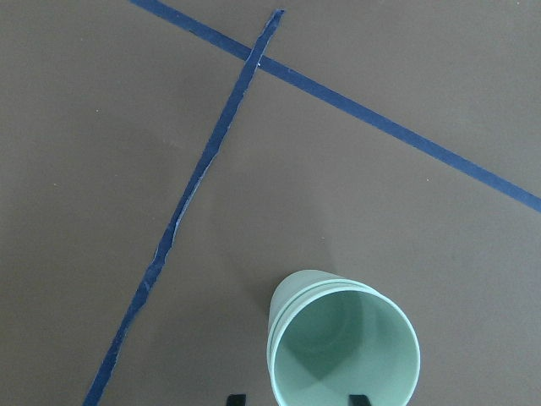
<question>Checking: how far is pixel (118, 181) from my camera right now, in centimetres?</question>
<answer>28.0 cm</answer>
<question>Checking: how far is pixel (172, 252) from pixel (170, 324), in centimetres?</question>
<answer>5.3 cm</answer>
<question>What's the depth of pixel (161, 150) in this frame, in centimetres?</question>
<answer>28.2 cm</answer>
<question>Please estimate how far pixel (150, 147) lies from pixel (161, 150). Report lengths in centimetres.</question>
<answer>0.8 cm</answer>
